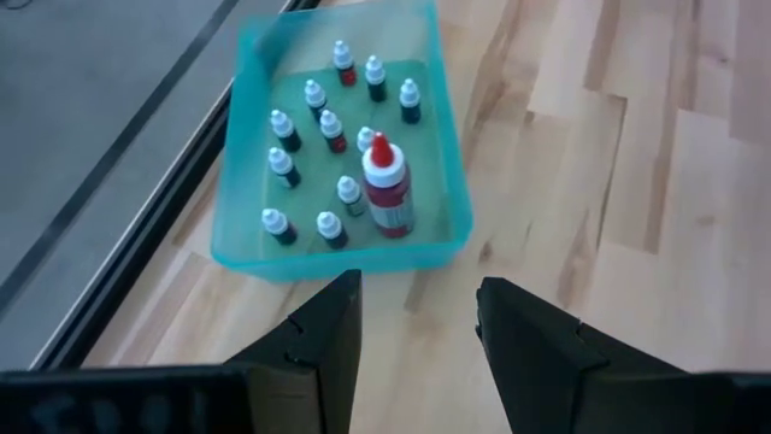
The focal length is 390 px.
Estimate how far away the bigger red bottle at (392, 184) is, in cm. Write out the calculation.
Physical size ≈ 3.1 cm
Edges: (366, 187), (410, 183)
Apparent size = sqrt((410 - 366)^2 + (187 - 183)^2) = 44 px
Distance from the camera = focal length * physical size / apparent size = 390 * 3.1 / 44 = 27.5 cm
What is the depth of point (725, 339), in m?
0.278
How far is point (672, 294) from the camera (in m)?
0.294
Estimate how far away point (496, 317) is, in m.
0.090
